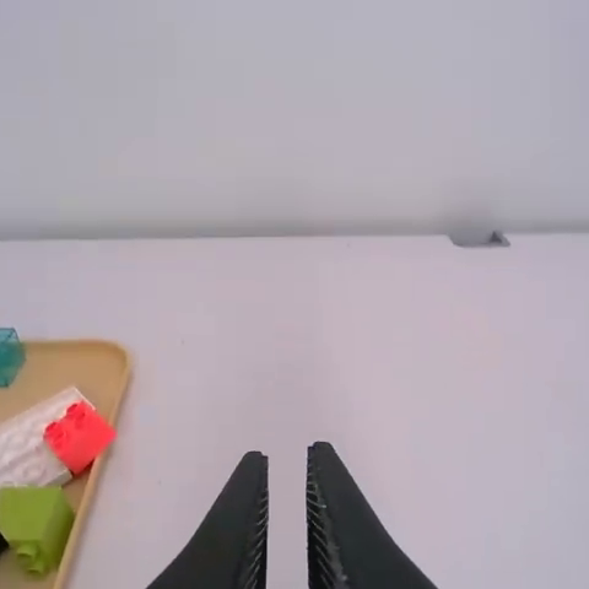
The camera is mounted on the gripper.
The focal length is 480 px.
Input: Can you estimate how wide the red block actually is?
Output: 1.4 inches
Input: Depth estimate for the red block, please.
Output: 11.4 inches
